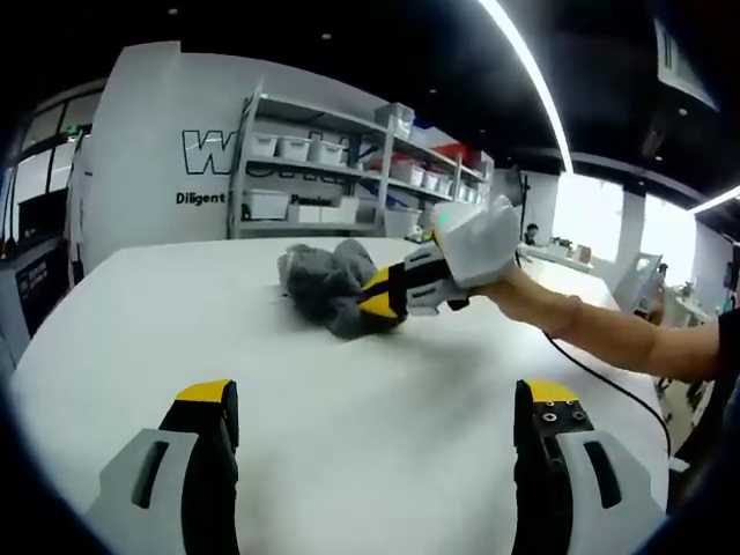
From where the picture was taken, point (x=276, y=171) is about 8 feet away.
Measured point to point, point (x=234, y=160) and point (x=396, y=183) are 6 feet apart.
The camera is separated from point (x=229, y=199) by 7 feet.
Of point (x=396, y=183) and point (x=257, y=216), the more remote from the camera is point (x=396, y=183).
